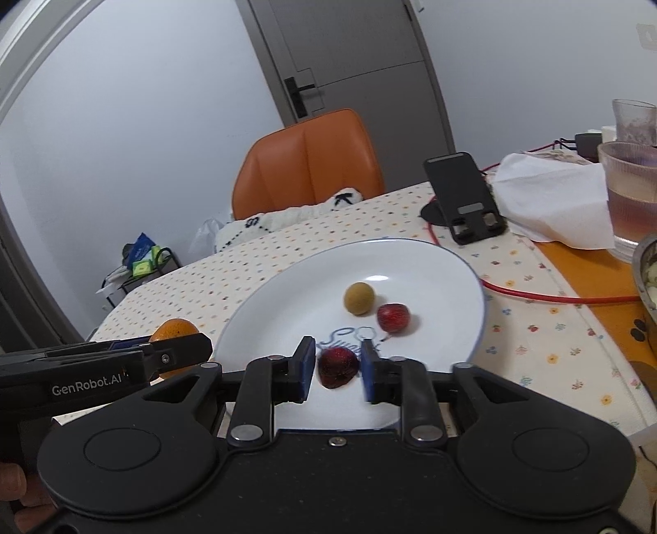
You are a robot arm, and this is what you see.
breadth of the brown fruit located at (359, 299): 1.1 inches
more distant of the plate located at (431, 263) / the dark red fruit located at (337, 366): The plate
